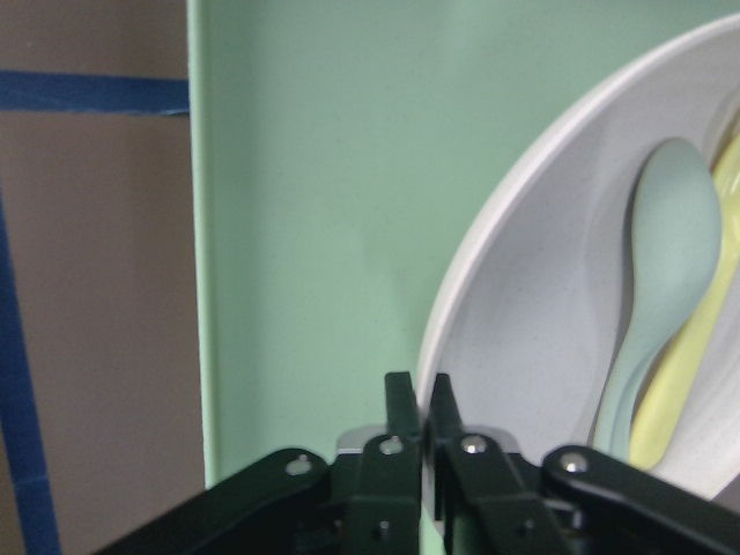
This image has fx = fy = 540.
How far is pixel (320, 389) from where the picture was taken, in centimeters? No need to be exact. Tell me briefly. Pixel (320, 389) appears at a camera distance of 22 centimeters.
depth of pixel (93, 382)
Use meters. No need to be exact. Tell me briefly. Pixel (93, 382) lies at roughly 0.18 meters from the camera.
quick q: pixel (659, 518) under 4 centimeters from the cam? no
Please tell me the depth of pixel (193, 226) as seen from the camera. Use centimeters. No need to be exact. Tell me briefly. The estimated depth of pixel (193, 226) from the camera is 18 centimeters.
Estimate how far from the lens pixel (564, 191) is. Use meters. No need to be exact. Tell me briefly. Pixel (564, 191) sits 0.15 meters from the camera.
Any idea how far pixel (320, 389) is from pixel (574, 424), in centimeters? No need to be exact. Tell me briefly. The actual distance between pixel (320, 389) and pixel (574, 424) is close to 10 centimeters.
